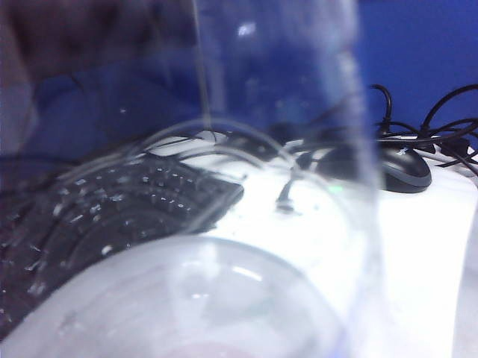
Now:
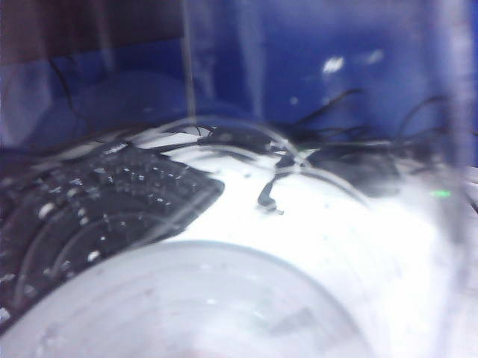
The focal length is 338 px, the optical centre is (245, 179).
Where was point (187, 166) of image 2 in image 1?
[204, 172]
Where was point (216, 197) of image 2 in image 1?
[236, 200]
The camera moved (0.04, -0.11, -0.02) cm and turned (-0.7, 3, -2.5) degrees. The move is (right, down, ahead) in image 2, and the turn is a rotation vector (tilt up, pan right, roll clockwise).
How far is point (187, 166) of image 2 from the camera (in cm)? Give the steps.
In image 1: (204, 172)
Lens distortion: small
Without the rotation = (204, 172) rotated by (0.7, -3, 2.5) degrees = (186, 166)
Parallax in x = 186 - 187 = -1 px, too small to triangulate
Depth by eye: about 33.9 cm
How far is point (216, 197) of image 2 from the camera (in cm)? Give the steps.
In image 1: (236, 200)
Lens distortion: small
Without the rotation = (236, 200) rotated by (0.7, -3, 2.5) degrees = (217, 195)
Parallax in y = 195 - 197 = -2 px, too small to triangulate
Depth by eye: about 31.8 cm
